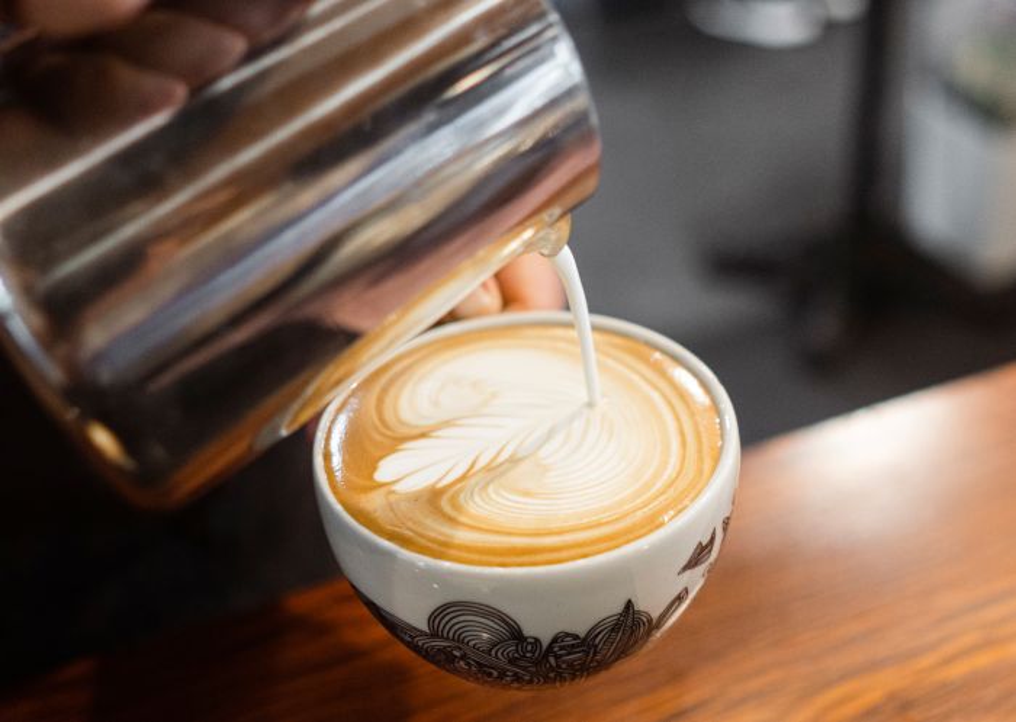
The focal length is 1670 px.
- the white ceramic cup near <549, 594> physical width: 3 inches
- camera depth of the white ceramic cup near <549, 594>: 15 inches
